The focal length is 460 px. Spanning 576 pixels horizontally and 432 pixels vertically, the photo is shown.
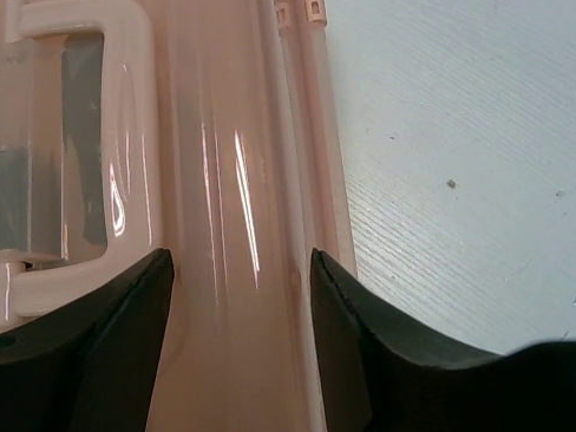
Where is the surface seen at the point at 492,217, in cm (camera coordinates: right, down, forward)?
(14.6, 0.1, 33.9)

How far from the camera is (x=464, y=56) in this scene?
14.23 inches

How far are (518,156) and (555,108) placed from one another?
0.046 metres

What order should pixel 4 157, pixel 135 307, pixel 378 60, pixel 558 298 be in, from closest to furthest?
pixel 135 307 → pixel 4 157 → pixel 558 298 → pixel 378 60

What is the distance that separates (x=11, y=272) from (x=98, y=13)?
0.097 meters

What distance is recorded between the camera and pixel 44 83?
160mm

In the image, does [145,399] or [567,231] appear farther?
[567,231]

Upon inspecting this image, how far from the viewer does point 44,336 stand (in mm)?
76

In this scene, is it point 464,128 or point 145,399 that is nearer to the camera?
point 145,399

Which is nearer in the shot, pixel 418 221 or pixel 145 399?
pixel 145 399

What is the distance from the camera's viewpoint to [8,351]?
0.219ft

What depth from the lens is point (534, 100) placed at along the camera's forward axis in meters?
0.350

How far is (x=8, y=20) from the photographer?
0.538ft

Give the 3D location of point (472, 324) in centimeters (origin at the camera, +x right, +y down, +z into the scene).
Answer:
(12.8, 7.5, 32.8)

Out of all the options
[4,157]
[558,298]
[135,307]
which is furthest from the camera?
[558,298]

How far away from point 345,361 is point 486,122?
31.0 cm

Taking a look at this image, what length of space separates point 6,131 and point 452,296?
0.957 ft

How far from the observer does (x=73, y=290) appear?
14.8 centimetres

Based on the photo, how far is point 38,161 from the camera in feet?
0.505

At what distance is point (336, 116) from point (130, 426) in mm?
299

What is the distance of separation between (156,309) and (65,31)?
11.2 centimetres

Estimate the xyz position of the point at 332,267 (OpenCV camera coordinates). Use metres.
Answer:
(0.012, 0.014, 0.128)

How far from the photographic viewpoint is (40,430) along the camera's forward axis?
60 mm
